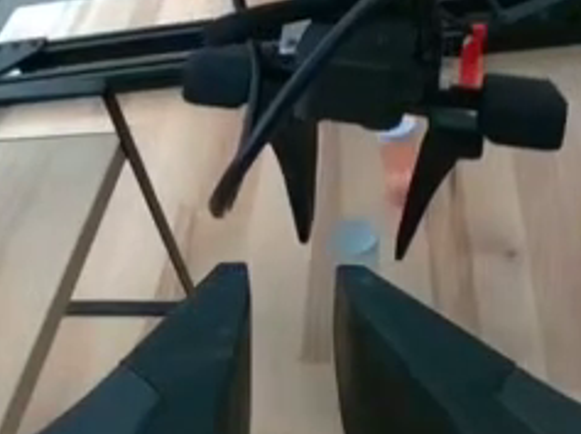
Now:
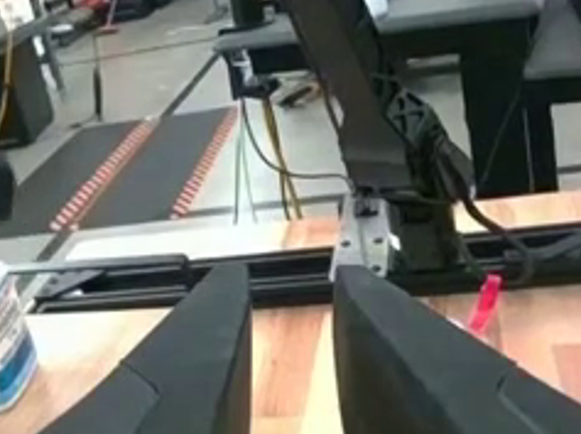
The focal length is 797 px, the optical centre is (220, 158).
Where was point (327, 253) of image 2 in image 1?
[282, 27]
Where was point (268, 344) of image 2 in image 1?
[217, 125]
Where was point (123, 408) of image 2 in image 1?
on the gripper
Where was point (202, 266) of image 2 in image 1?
[145, 36]
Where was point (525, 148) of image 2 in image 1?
out of view
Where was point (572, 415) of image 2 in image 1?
on the gripper
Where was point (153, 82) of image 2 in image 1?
out of view
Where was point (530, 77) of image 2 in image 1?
out of view
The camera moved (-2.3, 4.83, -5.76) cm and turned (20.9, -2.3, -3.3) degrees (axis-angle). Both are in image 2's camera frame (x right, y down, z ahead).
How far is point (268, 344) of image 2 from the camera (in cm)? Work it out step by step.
Match in image 1: (217, 125)
Lens distortion: small
Corrected for the turn = (217, 125) rotated by (-20.9, 2.3, 3.3) degrees = (243, 426)
Disparity in y = 426 − 344 = 82 px
Pixels from centre = 426 − 158 = 268 px
Depth = (focal length × move down − pixels from centre × move ahead) / disparity = (797 × 4.83 − 268 × (-5.76)) / 82 = (3849.51 − (-1543.68)) / 82 = 5393.19 / 82 = 65.8 cm
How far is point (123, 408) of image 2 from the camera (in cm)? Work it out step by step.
Match in image 1: it moves with the camera, so can't triangulate
Depth ≈ 6.6 cm
